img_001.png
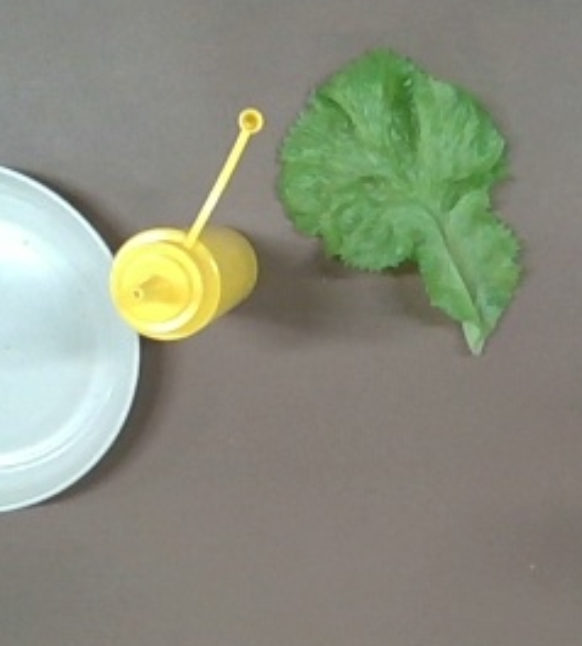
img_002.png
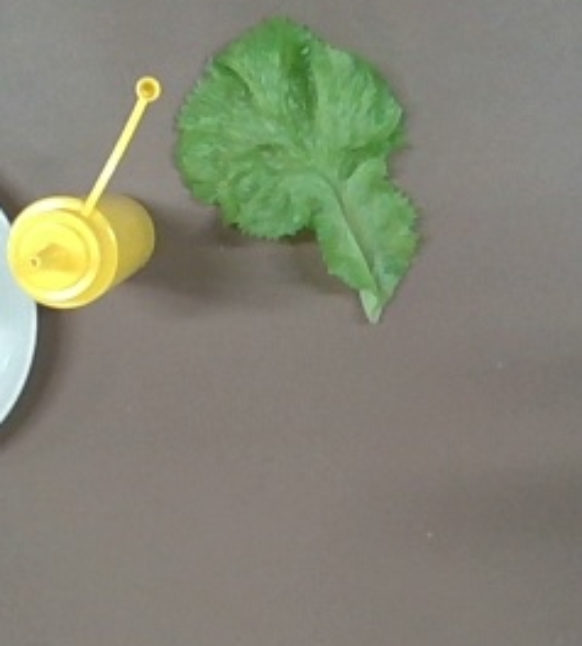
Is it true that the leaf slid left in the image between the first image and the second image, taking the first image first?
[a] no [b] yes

[b]

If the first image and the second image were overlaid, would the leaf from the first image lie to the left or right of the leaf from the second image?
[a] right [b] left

[a]

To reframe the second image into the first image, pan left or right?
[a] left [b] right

[a]

